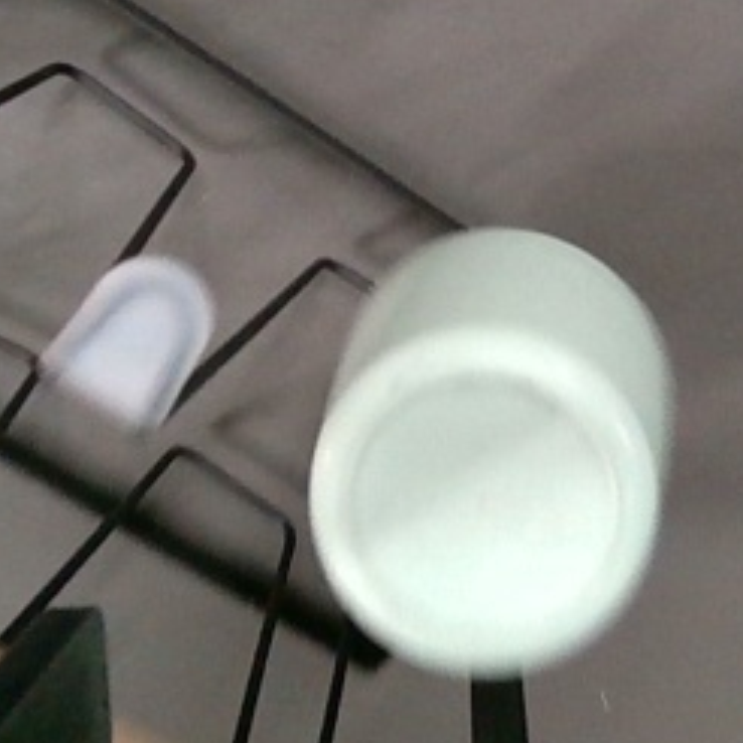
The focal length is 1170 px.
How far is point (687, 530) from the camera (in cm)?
36.8
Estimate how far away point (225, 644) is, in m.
0.366
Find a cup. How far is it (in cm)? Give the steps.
Pixel: (490, 457)
Edge pixels: (325, 425), (662, 481)
Size in the image = sqrt((662 - 325)^2 + (481 - 425)^2) = 342 px
Actual size: about 5.3 cm
Depth = focal length * actual size / size in the image = 1170 * 5.3 / 342 = 18.1 cm
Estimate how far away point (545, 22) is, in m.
0.324
